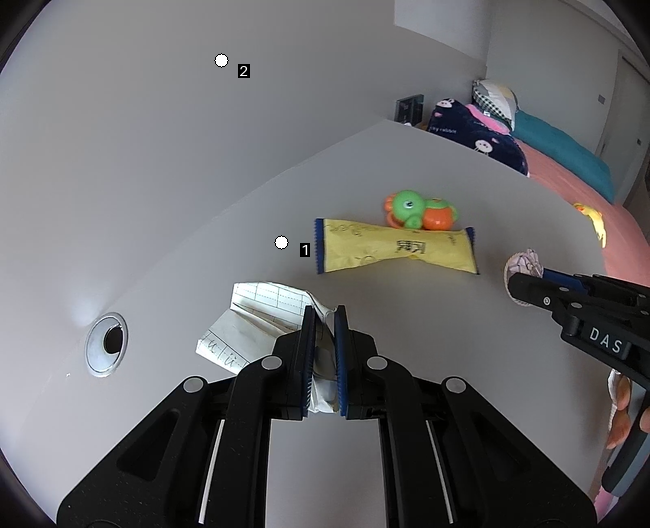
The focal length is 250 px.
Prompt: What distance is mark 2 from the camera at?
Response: 156 mm

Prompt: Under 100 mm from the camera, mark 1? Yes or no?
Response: no

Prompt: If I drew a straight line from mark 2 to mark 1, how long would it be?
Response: 184 mm

